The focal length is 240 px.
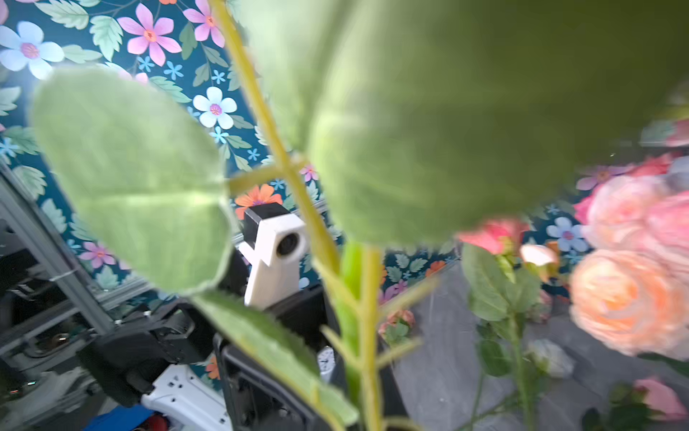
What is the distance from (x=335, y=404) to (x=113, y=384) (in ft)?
1.672

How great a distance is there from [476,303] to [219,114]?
64.7 centimetres

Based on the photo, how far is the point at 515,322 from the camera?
271 millimetres

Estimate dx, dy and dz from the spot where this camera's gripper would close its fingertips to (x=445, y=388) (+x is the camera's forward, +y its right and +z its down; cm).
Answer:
(45.8, 20.6, 33.0)

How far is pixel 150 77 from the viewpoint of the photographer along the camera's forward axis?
1.711ft

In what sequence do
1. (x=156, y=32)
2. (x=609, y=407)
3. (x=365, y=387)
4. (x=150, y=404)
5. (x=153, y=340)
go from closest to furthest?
(x=365, y=387), (x=153, y=340), (x=150, y=404), (x=609, y=407), (x=156, y=32)

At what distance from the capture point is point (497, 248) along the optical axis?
0.277m

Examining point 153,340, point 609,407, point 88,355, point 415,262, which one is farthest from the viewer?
point 415,262

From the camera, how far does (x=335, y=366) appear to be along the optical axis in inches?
3.09

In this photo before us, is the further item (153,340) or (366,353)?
(153,340)

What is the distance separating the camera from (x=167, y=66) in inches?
20.85

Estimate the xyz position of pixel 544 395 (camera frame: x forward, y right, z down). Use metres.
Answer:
(0.487, 0.382, 0.350)

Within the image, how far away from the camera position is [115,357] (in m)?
0.355

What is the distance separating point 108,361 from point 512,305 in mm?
561

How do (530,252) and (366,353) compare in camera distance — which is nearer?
(366,353)

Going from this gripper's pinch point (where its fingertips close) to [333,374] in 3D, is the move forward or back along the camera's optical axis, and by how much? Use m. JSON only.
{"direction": "back", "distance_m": 0.019}

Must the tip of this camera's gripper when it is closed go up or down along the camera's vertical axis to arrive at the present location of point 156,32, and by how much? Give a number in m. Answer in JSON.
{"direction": "up", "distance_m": 0.402}

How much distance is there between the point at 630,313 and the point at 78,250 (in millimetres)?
895

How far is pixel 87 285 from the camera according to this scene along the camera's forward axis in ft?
1.817

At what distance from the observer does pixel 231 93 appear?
23.17 inches

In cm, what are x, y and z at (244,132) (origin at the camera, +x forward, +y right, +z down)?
(61.8, -28.3, -18.7)

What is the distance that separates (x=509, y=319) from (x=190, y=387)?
51.1 cm

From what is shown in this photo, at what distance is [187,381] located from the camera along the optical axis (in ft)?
1.368

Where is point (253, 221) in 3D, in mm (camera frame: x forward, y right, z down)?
(179, -76, 8)

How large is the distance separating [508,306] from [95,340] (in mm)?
572

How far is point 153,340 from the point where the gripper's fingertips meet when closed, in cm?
32.7
